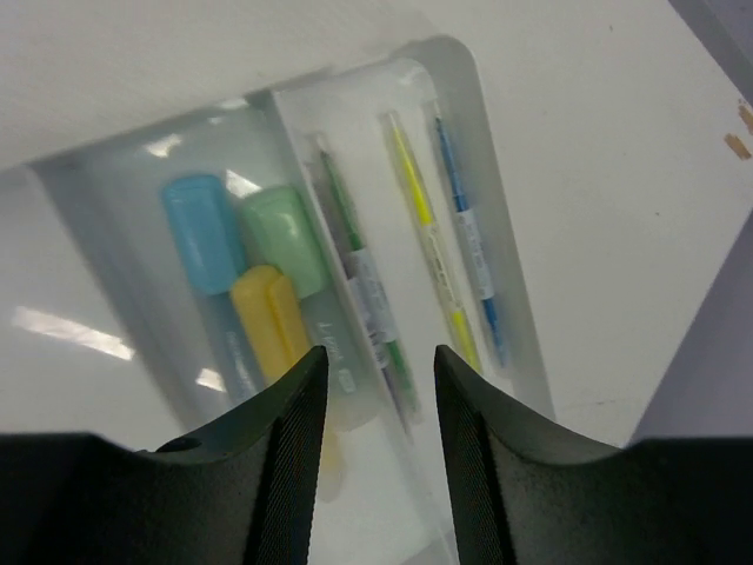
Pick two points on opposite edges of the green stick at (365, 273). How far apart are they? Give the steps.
Physical size ≈ 14.0 cm
Edge pixels: (326, 150), (410, 415)
Apparent size = sqrt((410 - 326)^2 + (415 - 150)^2) = 278 px
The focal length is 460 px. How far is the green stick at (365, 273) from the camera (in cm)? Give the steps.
Distance = focal length * physical size / apparent size = 460 * 14.0 / 278 = 23.2 cm
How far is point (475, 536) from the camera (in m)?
0.083
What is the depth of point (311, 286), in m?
0.195
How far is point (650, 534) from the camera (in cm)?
3.5
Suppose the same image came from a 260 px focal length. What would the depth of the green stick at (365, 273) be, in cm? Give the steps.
Distance = focal length * physical size / apparent size = 260 * 14.0 / 278 = 13.1 cm
